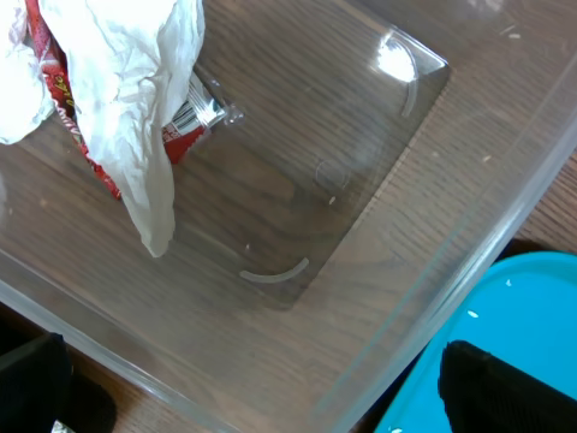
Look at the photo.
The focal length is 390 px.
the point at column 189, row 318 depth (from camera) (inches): 9
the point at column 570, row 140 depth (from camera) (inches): 8
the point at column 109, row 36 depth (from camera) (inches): 6
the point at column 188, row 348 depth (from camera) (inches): 9
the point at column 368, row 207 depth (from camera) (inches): 9
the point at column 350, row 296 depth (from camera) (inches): 9
